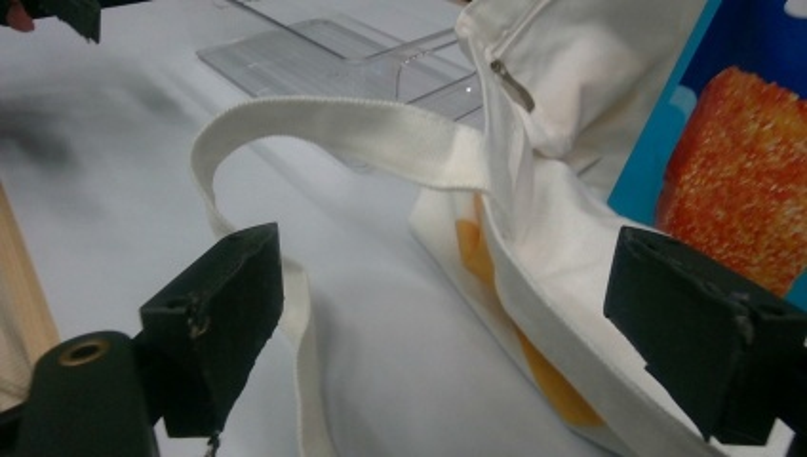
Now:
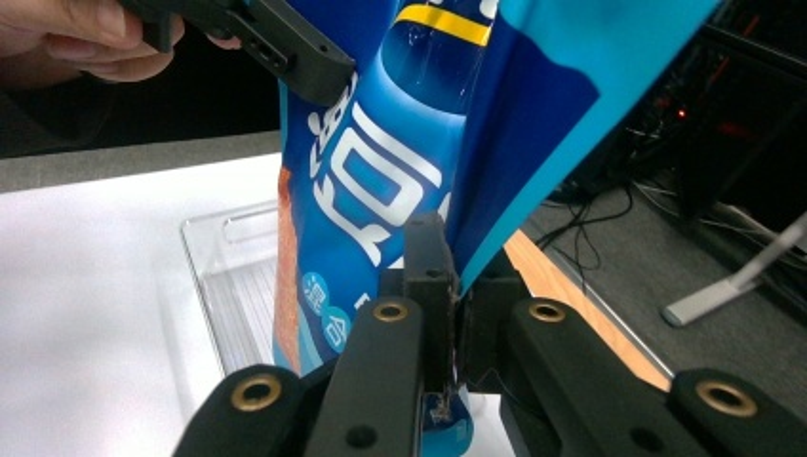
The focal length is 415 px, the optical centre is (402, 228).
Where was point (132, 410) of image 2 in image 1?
[171, 133]
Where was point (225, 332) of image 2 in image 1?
[241, 81]
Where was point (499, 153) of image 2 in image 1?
moved
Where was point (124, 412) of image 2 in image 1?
[164, 134]
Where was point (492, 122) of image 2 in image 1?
moved
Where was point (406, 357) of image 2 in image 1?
on the gripper
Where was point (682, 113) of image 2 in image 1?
out of view
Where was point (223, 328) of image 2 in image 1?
[237, 80]
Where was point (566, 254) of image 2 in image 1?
hidden
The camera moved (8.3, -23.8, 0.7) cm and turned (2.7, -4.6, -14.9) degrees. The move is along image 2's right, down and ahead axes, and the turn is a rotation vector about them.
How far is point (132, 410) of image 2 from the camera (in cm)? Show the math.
Match in image 1: (171, 133)
Lens distortion: small
With the camera's turn undone = (171, 133) rotated by (-2.7, 4.6, 14.9) degrees = (243, 107)
Shift in y = 107 - 410 = -303 px
Pixels from centre = 107 - 228 = -121 px
Depth = (focal length * move down - pixels from centre * move ahead) / shift = (415 * (-23.8) - (-121) * 0.7) / (-303) = (-9877 - (-84.7)) / (-303) = -9792.3 / (-303) = 32.3 cm
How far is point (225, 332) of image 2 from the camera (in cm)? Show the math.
Match in image 1: (241, 81)
Lens distortion: small
With the camera's turn undone = (241, 81) rotated by (-2.7, 4.6, 14.9) degrees = (319, 75)
Shift in y = 75 - 332 = -257 px
Pixels from centre = 75 - 228 = -153 px
Depth = (focal length * move down - pixels from centre * move ahead) / shift = (415 * (-23.8) - (-153) * 0.7) / (-257) = (-9877 - (-107.1)) / (-257) = -9769.9 / (-257) = 38.0 cm
